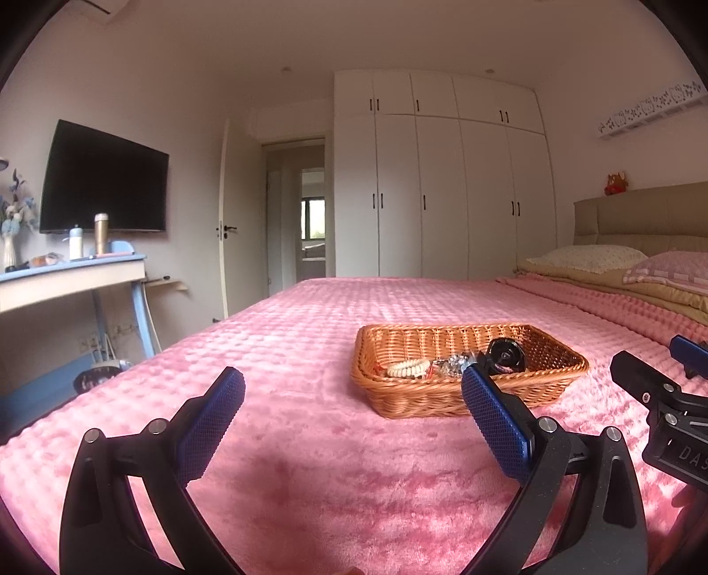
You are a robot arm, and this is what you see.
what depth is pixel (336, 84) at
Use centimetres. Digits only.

202.3

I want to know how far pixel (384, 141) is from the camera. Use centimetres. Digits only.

208.4

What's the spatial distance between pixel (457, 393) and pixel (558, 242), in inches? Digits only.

105.1

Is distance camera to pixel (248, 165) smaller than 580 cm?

Yep

